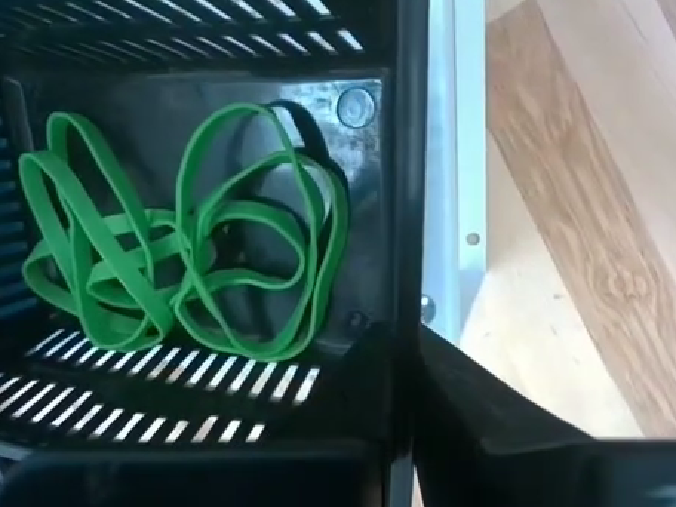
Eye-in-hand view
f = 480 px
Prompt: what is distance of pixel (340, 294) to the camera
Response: 183 mm

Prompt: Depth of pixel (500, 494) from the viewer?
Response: 51 mm

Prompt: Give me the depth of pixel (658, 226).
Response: 228 mm

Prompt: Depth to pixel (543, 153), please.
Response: 243 mm

